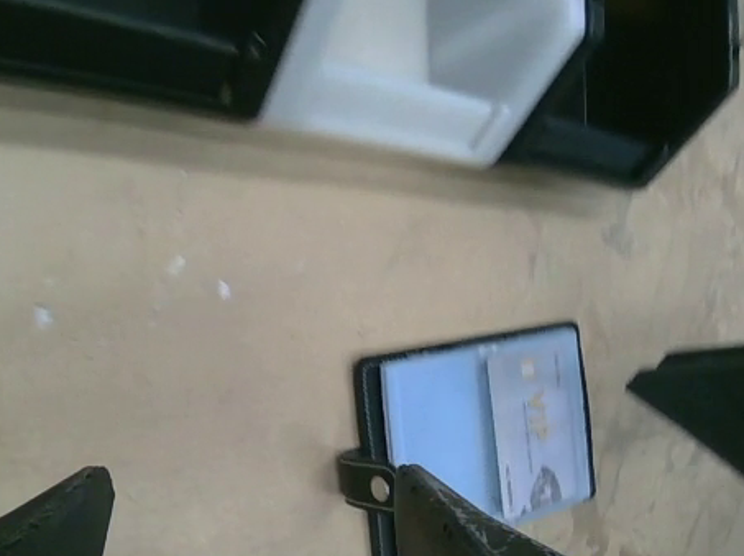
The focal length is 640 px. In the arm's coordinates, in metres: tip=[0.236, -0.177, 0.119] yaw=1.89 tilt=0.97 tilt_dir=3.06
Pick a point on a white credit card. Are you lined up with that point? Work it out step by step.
White credit card: at (534, 420)
Where the gripper would land if lowered straight down: (121, 447)
Error right in the picture ≈ 0.214 m
Error up in the picture ≈ 0.006 m
Picture right, in the arm's axes = (cos(yaw), sin(yaw)) = (cos(1.89), sin(1.89)) = (-0.314, 0.949)
Picture up, in the arm's axes = (-sin(yaw), cos(yaw)) = (-0.949, -0.314)
Move = error right * picture right + error up * picture up = 0.214 * (-0.314, 0.949) + 0.006 * (-0.949, -0.314) = (-0.073, 0.201) m
Target = tip + move = (0.236, -0.177) + (-0.073, 0.201) = (0.163, 0.024) m
Length of the move = sqrt((-0.073)^2 + 0.201^2) = 0.214 m
Lined up (within 0.02 m)? 0.214 >= 0.02, so no
